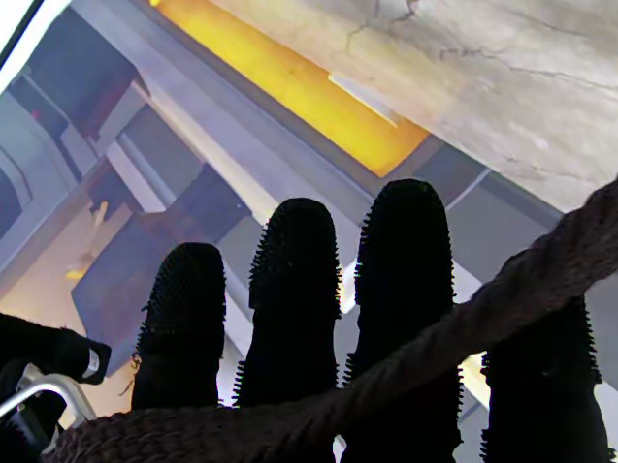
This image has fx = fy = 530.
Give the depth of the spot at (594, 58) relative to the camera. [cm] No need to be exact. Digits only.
23
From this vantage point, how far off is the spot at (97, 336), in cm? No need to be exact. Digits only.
62
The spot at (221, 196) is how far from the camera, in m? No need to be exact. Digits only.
0.62
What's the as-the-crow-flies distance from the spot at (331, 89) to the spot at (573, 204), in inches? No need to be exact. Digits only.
12
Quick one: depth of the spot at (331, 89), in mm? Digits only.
625
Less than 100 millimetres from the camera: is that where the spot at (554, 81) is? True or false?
false
